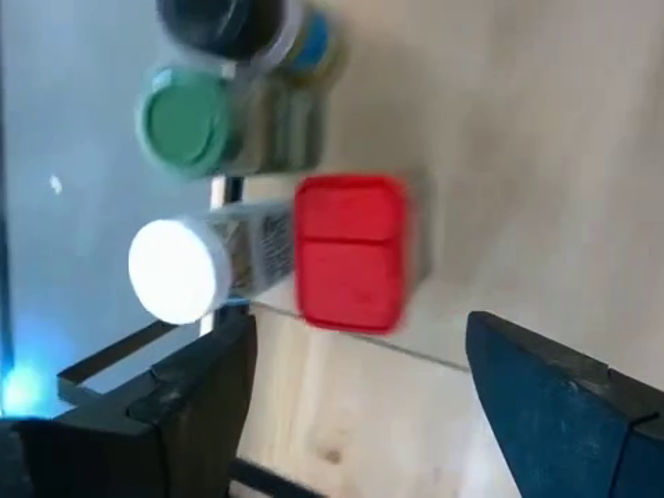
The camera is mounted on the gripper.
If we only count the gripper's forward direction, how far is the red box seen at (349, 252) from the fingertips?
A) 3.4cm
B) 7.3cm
B
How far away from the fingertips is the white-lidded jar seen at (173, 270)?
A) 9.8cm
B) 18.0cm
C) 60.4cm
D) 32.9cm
A
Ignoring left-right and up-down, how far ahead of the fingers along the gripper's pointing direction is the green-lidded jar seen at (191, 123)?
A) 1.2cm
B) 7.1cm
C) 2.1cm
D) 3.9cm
B
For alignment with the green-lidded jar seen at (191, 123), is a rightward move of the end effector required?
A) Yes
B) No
B
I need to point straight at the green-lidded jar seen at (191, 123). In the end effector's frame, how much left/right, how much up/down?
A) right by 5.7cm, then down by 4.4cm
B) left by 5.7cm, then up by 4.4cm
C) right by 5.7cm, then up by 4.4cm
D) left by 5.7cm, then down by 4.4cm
B
